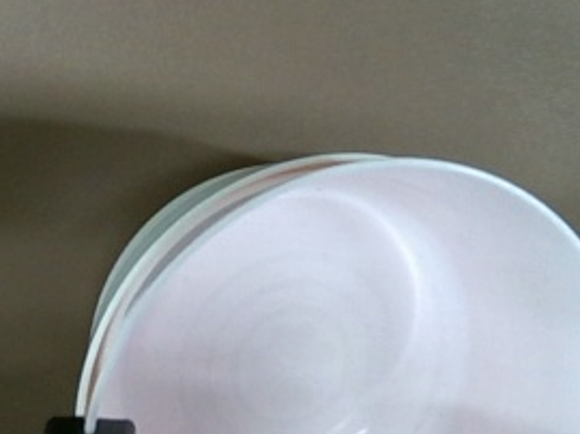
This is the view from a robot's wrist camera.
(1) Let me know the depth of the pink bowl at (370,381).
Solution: 0.228 m
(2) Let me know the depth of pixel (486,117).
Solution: 0.251 m
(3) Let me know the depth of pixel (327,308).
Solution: 0.219 m
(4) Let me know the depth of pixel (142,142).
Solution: 0.213 m
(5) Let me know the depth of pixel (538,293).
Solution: 0.200 m
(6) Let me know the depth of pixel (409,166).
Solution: 0.176 m
